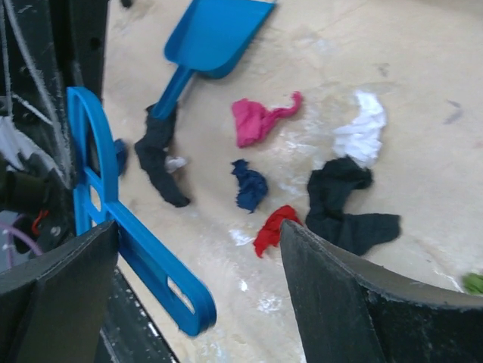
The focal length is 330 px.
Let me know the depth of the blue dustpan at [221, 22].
The z-distance from the camera to the blue dustpan at [221, 22] is 416 mm.
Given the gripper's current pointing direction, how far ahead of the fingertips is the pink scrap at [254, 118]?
The fingertips would draw level with the pink scrap at [254, 118] after a forward move of 196 mm.
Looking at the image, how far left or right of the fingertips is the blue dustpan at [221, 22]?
The side offset from the fingertips to the blue dustpan at [221, 22] works out to 30 mm right.
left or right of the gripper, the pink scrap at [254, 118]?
Aligning the TCP with the pink scrap at [254, 118] requires a shift to the right.
